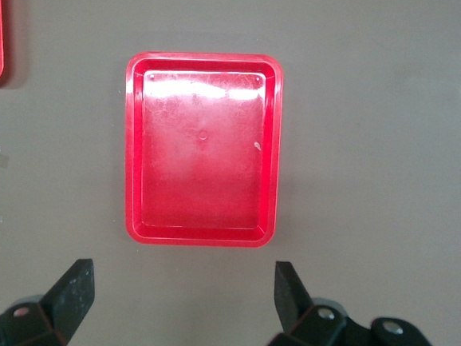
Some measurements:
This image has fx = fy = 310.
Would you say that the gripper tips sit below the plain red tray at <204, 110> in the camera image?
Yes.
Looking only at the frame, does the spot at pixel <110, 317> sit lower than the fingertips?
Yes.
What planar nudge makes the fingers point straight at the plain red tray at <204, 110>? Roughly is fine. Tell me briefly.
Just 1 cm to the right and 9 cm up.
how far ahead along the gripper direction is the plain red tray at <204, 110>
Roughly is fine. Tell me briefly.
40 cm.
